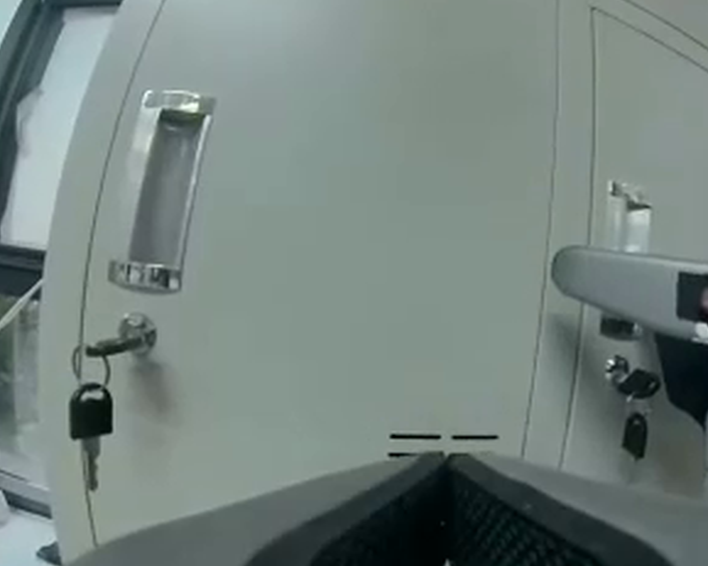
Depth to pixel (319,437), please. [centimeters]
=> 19.8 centimeters
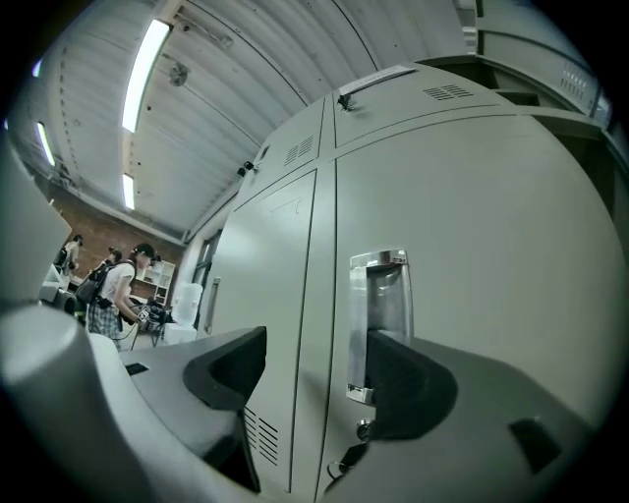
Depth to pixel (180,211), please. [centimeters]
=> 269.7 centimeters
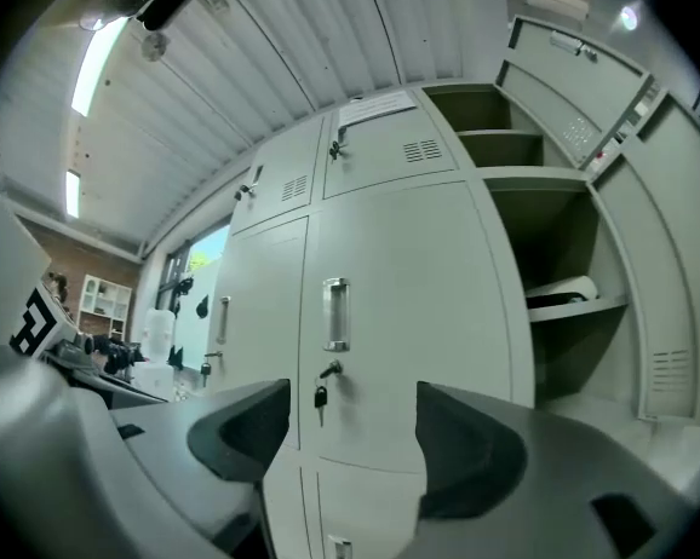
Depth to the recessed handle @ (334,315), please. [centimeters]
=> 26.6 centimeters
